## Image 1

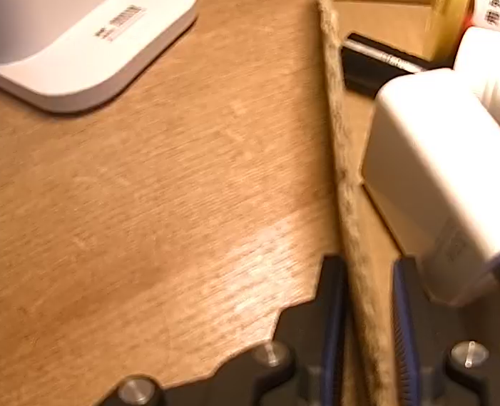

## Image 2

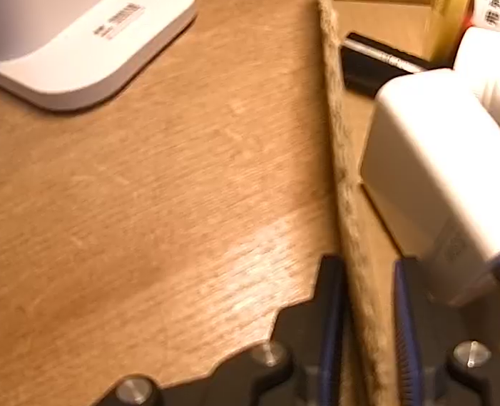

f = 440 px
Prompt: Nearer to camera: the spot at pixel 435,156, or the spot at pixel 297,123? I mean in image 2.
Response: the spot at pixel 435,156

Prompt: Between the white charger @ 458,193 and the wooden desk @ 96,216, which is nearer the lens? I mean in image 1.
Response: the white charger

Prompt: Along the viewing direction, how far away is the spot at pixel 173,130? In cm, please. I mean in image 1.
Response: approx. 16.7 centimeters

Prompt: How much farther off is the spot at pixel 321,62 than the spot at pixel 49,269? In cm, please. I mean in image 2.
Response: approx. 5.1 centimeters

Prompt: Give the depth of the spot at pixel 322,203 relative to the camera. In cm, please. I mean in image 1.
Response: approx. 14.7 centimeters

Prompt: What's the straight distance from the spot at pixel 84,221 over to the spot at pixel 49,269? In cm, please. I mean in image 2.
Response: approx. 2.1 centimeters

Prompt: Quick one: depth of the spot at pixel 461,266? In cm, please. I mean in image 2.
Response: approx. 9.6 centimeters

